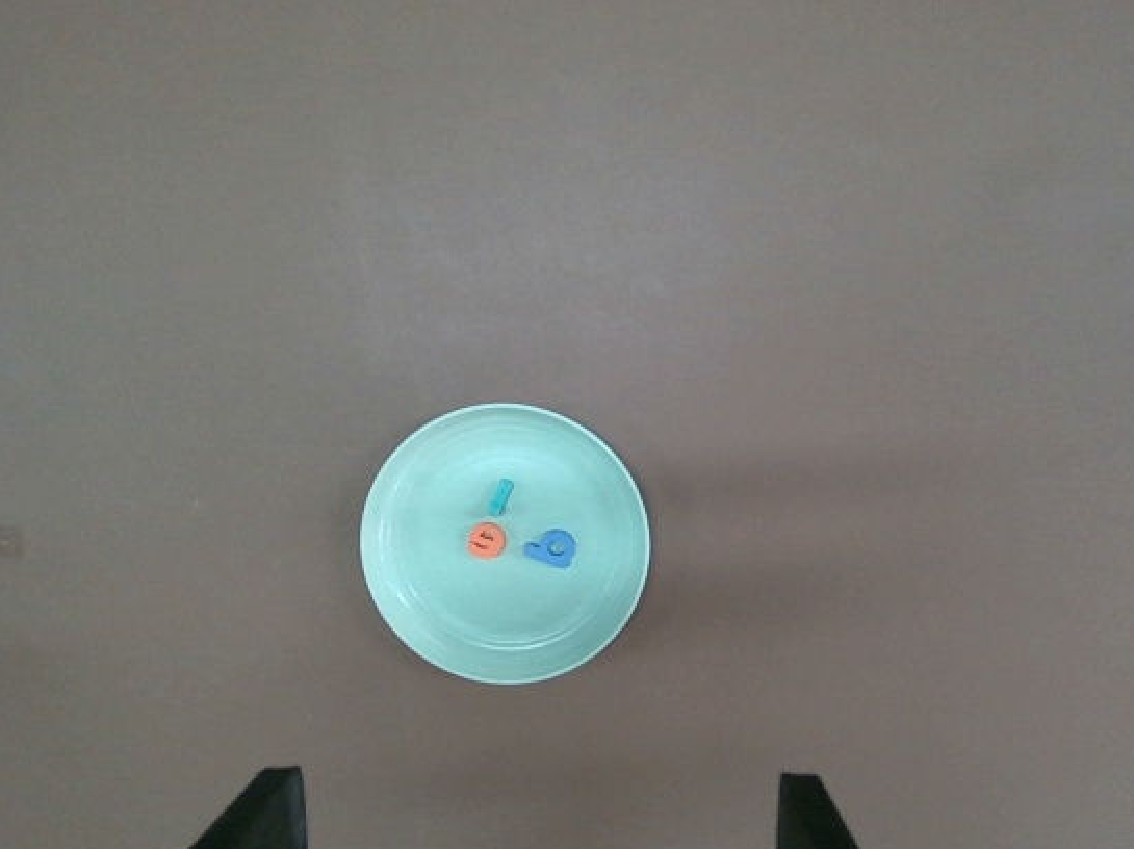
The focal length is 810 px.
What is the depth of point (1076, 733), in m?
0.606
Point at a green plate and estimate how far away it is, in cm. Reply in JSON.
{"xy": [517, 612], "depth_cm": 58.4}
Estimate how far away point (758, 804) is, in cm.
61.5
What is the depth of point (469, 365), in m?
0.555
